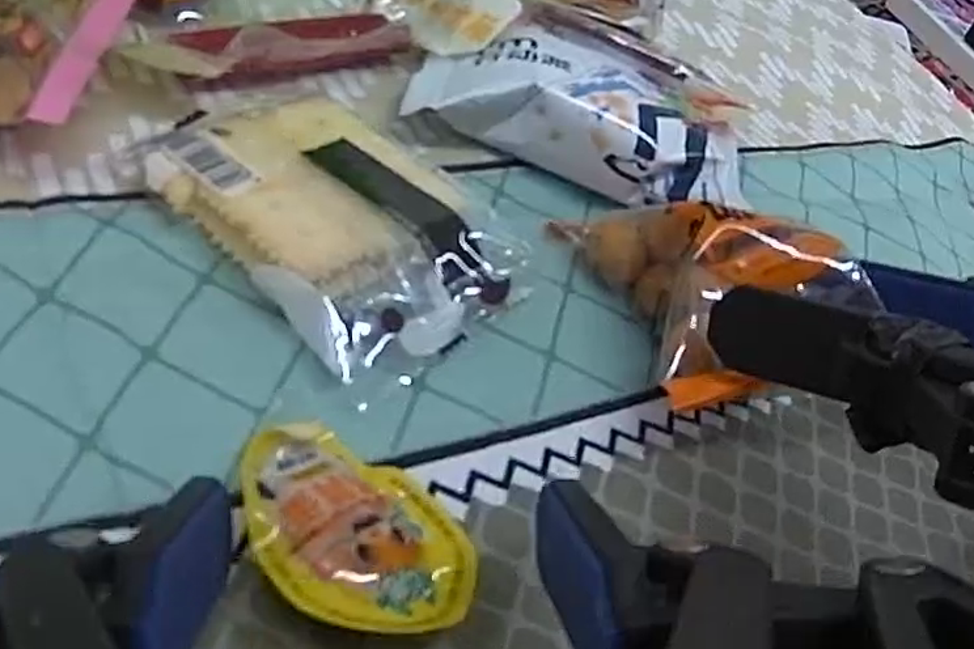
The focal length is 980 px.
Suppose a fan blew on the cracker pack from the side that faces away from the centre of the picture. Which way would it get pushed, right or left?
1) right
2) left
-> 1
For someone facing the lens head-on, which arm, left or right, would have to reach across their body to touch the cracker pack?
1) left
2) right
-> 1
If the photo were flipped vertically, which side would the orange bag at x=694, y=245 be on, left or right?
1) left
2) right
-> 2
